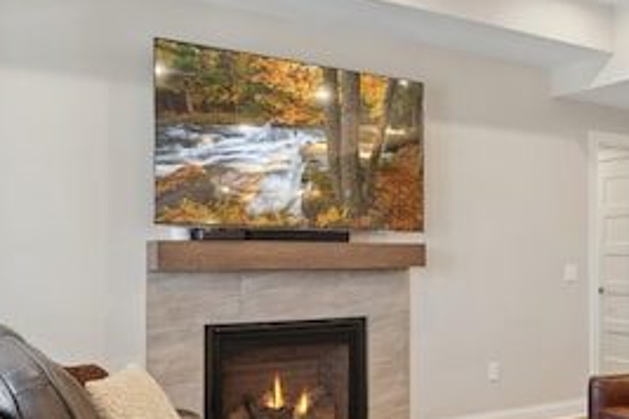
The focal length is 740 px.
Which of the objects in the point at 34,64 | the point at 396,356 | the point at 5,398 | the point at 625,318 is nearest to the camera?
the point at 5,398

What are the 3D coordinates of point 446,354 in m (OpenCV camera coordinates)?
(0.88, 0.97, 4.78)

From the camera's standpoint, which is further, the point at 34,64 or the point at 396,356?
the point at 396,356

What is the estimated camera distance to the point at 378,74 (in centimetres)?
466

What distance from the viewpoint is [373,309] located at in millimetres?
4524

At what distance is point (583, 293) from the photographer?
17.7 feet

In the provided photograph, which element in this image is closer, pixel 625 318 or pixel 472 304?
pixel 472 304

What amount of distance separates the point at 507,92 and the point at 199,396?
9.61 feet

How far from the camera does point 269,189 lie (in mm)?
4191

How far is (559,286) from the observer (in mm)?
5288

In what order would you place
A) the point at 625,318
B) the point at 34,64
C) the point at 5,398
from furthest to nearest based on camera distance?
the point at 625,318, the point at 34,64, the point at 5,398

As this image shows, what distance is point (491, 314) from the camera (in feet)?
16.3

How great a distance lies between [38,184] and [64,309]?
61 cm

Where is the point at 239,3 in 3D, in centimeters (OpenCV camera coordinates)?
(-38, -111, 423)

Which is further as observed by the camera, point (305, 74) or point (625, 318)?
point (625, 318)

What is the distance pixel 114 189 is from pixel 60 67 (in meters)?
0.63

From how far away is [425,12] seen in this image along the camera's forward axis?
13.7 feet

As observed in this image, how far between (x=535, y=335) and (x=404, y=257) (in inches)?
54.2

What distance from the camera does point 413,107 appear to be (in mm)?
4657

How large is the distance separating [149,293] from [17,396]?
8.05ft

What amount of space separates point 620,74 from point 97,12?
3.20 m

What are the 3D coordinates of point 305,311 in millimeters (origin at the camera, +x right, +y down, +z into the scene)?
(-38, 604, 4338)

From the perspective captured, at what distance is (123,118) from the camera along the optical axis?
4.00 metres
